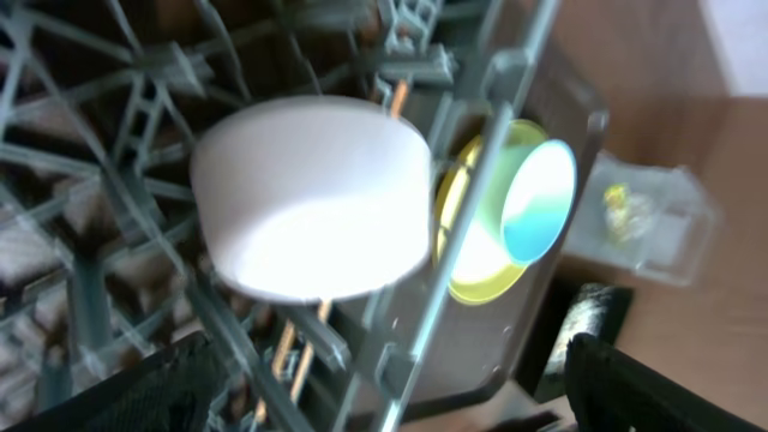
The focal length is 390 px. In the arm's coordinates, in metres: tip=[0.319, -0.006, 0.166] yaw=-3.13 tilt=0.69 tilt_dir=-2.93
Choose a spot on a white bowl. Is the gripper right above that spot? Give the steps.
White bowl: at (310, 167)
Going straight down, the gripper lands at: (256, 248)
Error right in the picture ≈ 0.021 m
Error up in the picture ≈ 0.032 m
Picture right, in the arm's axes = (cos(yaw), sin(yaw)) = (cos(-3.13), sin(-3.13)) = (-1.000, -0.012)
Picture up, in the arm's axes = (-sin(yaw), cos(yaw)) = (0.012, -1.000)
Move = error right · picture right + error up · picture up = 0.021 · (-1.000, -0.012) + 0.032 · (0.012, -1.000) = (-0.021, -0.032) m
Target = tip + move = (0.319, -0.006) + (-0.021, -0.032) = (0.298, -0.038) m
Distance to move = √((-0.021)² + (-0.032)²) = 0.038 m
Lined up (within 0.02 m)? 0.038 ≥ 0.02, so no
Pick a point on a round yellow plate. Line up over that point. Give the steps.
Round yellow plate: at (473, 294)
Going straight down, the gripper lands at: (256, 248)
Error right in the picture ≈ 0.247 m
Error up in the picture ≈ -0.147 m
Picture right, in the arm's axes = (cos(yaw), sin(yaw)) = (cos(-3.13), sin(-3.13)) = (-1.000, -0.012)
Picture up, in the arm's axes = (-sin(yaw), cos(yaw)) = (0.012, -1.000)
Move = error right · picture right + error up · picture up = 0.247 · (-1.000, -0.012) + (-0.147) · (0.012, -1.000) = (-0.249, 0.144) m
Target = tip + move = (0.319, -0.006) + (-0.249, 0.144) = (0.070, 0.138) m
Distance to move = √((-0.249)² + 0.144²) = 0.288 m
Already lined up (within 0.02 m)? 0.288 ≥ 0.02, so no
